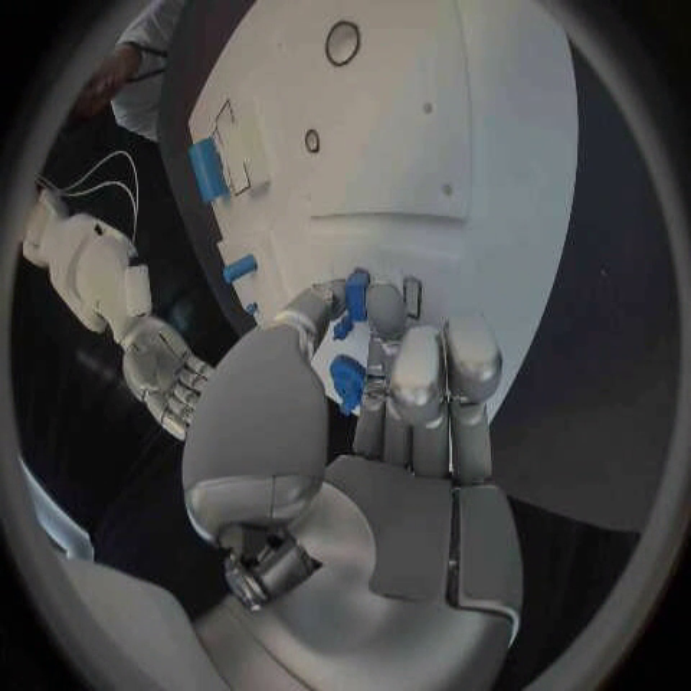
What distance separates pixel (393, 284) from the camera in cm? Number only.
12.2

How far away from the viewer does pixel (461, 190) sit in cm? Number only.
7.0

Compute the norm of the vector from pixel (461, 190) to pixel (458, 148). (in cm) Number only.
1.6

What's the camera depth reading for pixel (291, 150) in cm? Number only.
11.3

Does pixel (458, 148) sit beyond the 13cm mark from the camera?
no

Give me the range from the camera to pixel (271, 235). (in cm) Number only.
18.1

From where this photo was taken, how far away is pixel (406, 141) in cm? Number only.
7.2

Pixel (315, 256) — depth in cm? Number only.
15.7

